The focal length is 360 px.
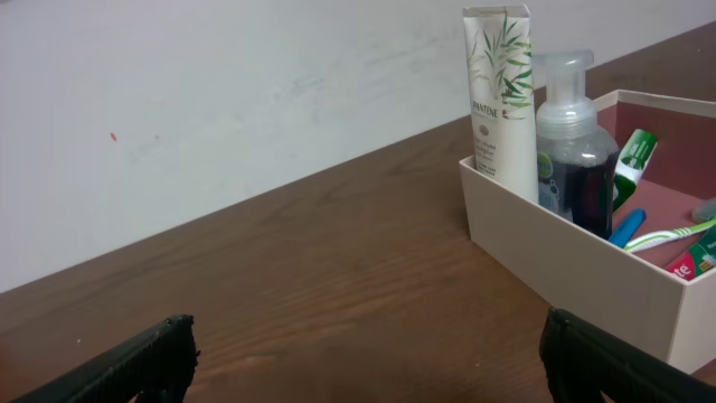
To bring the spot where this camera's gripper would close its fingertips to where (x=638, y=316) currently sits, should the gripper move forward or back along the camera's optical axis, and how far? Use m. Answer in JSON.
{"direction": "forward", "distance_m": 0.107}

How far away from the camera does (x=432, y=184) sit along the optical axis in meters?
0.49

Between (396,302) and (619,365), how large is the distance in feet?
0.90

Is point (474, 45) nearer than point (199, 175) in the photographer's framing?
Yes

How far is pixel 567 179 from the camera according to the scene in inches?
11.06

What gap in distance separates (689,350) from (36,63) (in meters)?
0.71

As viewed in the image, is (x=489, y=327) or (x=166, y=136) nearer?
(x=489, y=327)

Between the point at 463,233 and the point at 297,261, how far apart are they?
7.55 inches

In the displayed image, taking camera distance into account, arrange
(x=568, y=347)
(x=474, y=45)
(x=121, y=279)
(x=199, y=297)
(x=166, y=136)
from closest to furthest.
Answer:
(x=568, y=347)
(x=474, y=45)
(x=199, y=297)
(x=121, y=279)
(x=166, y=136)

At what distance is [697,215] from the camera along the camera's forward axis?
0.31 m

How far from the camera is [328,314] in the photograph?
1.125 feet

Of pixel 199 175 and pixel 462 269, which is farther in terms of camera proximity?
pixel 199 175

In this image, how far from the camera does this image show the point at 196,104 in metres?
0.53

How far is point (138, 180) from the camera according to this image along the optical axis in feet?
1.83

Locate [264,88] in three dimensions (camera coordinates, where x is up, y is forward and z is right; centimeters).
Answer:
(17.1, 54.8, -14.5)

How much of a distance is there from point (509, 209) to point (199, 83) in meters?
0.46

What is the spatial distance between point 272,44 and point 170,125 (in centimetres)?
19.3

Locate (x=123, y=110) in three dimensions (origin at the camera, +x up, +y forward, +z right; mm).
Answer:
(131, 513, -338)

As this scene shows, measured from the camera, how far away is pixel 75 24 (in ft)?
1.51

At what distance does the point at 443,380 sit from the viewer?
10.11 inches

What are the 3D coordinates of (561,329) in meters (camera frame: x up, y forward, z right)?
(-0.028, 0.080, 0.044)

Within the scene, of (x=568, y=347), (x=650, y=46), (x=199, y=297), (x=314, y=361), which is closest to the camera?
(x=568, y=347)

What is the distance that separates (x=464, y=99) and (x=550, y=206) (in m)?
0.38

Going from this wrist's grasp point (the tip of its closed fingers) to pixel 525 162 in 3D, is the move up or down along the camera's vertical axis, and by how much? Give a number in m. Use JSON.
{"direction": "up", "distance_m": 0.064}

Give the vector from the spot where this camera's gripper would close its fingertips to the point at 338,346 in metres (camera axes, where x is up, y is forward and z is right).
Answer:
(-0.088, 0.211, -0.018)

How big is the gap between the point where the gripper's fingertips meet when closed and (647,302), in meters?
0.18

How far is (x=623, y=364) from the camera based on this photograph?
0.208ft
